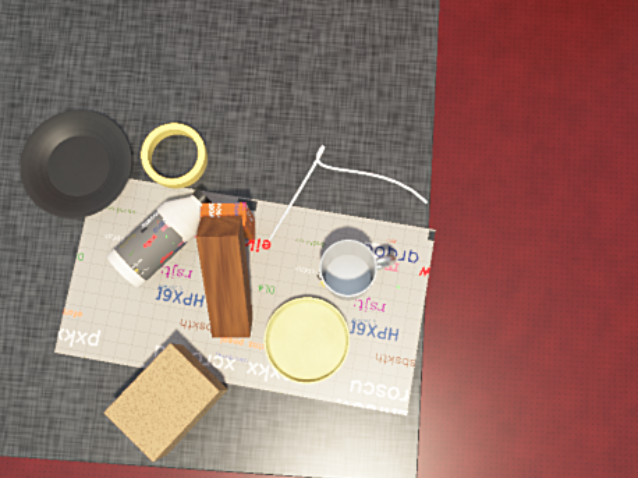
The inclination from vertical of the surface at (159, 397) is 90°.
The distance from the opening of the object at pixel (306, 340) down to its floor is 1.7 cm.
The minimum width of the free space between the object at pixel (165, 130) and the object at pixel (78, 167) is 1.7 cm.
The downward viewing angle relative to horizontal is 80°.
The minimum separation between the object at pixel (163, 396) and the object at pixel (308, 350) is 7.2 cm.
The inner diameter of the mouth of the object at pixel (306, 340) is 11.7 cm.
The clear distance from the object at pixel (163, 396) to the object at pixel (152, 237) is 9.9 cm.
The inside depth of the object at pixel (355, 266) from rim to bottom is 9.8 cm.
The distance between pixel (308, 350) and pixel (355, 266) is 14.0 cm.
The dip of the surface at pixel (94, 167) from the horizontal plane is 0°.
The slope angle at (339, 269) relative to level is 1°.
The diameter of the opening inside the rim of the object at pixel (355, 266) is 7.3 cm.
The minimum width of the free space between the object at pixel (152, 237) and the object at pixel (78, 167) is 6.2 cm.
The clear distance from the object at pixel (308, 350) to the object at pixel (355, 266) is 1.3 cm.
